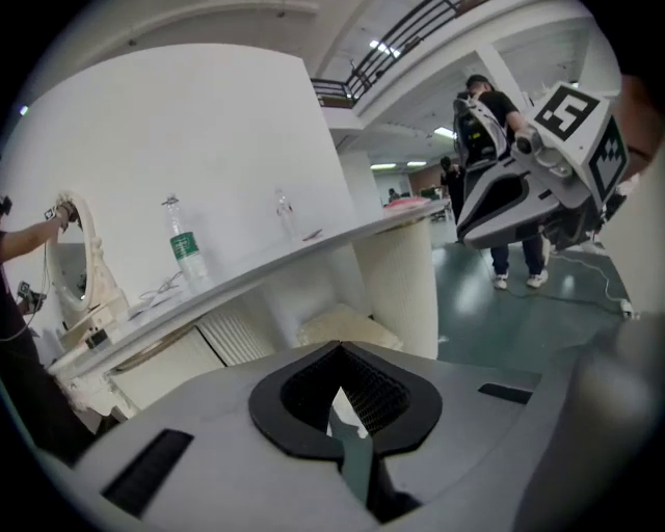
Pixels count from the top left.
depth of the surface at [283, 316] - 782mm.
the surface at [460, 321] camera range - 844mm.
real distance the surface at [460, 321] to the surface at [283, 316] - 1108mm.
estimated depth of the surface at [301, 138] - 698mm.
